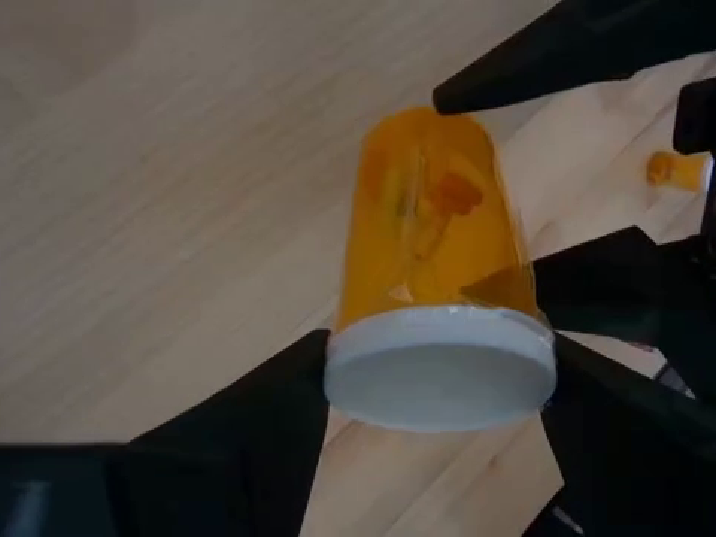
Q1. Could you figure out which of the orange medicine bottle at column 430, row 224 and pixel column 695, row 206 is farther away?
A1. pixel column 695, row 206

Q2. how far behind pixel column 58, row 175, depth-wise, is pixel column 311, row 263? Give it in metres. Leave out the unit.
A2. 0.05

